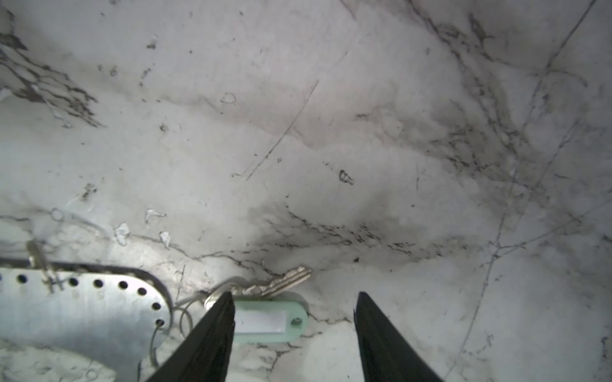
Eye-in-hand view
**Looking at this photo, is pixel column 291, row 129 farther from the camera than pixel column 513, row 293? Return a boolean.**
False

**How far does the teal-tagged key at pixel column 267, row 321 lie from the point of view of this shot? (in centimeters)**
About 11.3 centimetres from the camera.

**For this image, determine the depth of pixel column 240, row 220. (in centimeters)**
The camera is 10.4 centimetres from pixel column 240, row 220.

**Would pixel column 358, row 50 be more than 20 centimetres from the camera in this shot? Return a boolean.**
False

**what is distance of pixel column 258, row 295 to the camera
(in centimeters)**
Pixel column 258, row 295 sits about 11.0 centimetres away.

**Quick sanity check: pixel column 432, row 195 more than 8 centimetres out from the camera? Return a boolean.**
True

